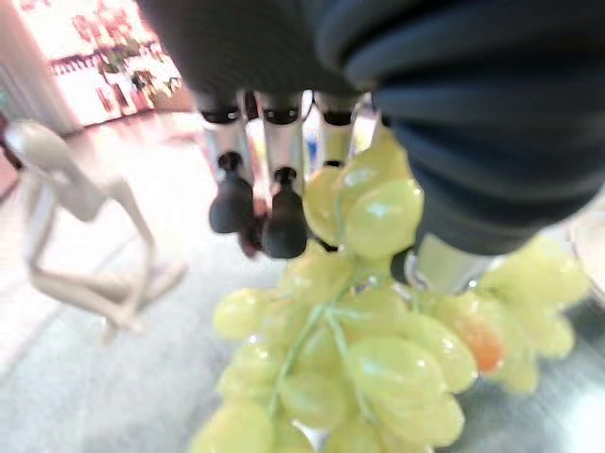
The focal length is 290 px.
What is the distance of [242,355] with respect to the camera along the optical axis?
13.4 centimetres

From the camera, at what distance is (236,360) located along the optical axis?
0.134 m

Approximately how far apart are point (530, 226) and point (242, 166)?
0.099 metres

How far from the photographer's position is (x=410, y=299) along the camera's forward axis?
0.125 meters

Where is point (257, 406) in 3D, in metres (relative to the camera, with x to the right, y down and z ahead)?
(-0.021, 0.067, 0.120)

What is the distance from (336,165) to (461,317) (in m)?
0.089

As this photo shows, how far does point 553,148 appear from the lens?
4.4cm

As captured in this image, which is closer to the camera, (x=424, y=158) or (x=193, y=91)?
(x=424, y=158)

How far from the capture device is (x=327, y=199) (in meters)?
0.133

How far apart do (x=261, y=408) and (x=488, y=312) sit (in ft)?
0.360

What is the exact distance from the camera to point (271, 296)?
0.480 feet

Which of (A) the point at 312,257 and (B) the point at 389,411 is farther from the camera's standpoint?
(A) the point at 312,257

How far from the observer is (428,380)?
102 millimetres

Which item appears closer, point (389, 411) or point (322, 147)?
point (389, 411)

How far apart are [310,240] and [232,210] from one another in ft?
0.145

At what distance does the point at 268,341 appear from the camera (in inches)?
5.23

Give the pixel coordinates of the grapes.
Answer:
(359, 350)

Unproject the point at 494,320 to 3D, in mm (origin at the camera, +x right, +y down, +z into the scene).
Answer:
(87, 37, 137)
